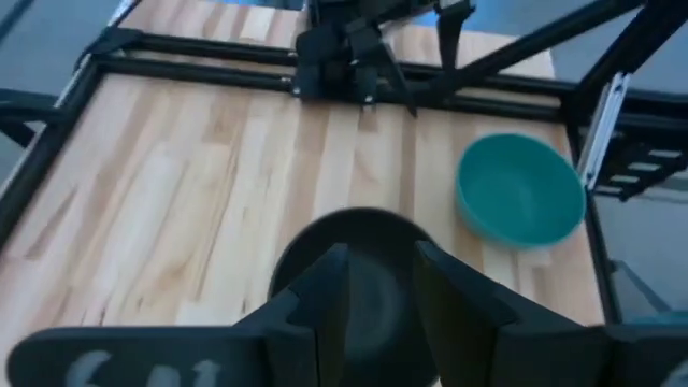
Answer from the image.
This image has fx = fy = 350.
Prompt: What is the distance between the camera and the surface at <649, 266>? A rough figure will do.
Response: Maybe 116 cm.

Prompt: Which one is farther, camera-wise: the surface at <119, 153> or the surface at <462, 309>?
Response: The surface at <119, 153> lies farther out.

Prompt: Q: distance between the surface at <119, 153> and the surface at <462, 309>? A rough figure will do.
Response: Roughly 54 cm in a straight line.

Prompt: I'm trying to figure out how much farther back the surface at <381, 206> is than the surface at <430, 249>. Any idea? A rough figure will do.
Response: The surface at <381, 206> is farther by 36 cm.

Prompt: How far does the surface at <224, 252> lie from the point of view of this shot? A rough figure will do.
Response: The depth is 42 cm.

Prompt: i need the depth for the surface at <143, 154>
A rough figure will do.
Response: Its depth is about 48 cm.

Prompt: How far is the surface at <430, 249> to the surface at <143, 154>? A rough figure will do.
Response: I'd say 50 cm.

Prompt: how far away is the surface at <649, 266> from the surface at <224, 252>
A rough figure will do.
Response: Roughly 139 cm.

